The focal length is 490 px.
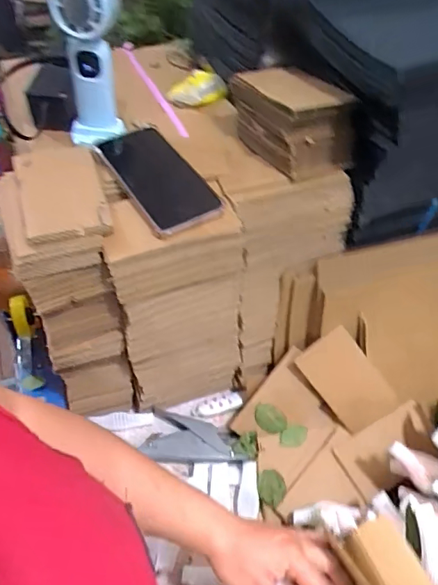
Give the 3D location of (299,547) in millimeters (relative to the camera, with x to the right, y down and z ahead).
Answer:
(71, 226, 417)

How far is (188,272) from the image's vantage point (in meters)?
0.529

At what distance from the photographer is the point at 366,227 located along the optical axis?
597 mm

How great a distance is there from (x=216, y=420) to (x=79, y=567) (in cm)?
49.6

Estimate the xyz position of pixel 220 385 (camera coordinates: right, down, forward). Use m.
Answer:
(0.002, 0.139, 0.719)

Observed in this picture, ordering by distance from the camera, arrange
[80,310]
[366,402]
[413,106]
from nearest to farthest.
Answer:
1. [413,106]
2. [80,310]
3. [366,402]

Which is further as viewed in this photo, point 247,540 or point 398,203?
point 398,203

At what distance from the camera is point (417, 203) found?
0.601m

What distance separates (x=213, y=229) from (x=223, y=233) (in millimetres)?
12

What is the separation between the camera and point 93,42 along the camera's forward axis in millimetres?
543

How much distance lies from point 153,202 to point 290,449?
1.209ft

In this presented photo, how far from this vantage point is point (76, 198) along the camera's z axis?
0.501 metres

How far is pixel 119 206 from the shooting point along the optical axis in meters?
0.520

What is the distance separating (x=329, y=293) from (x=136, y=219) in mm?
259

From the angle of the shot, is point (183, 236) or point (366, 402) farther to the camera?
point (366, 402)

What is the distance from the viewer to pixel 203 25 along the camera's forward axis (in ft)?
2.476

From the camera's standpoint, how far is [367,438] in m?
0.643

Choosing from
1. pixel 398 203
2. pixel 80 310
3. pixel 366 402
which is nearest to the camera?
pixel 80 310

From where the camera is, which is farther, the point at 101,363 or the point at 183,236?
the point at 101,363

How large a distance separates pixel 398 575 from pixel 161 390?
1.214 feet

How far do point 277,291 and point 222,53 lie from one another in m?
0.381

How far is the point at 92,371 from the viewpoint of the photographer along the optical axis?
0.622 meters

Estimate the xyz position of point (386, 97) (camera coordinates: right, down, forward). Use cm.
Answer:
(16.0, -18.6, 47.3)
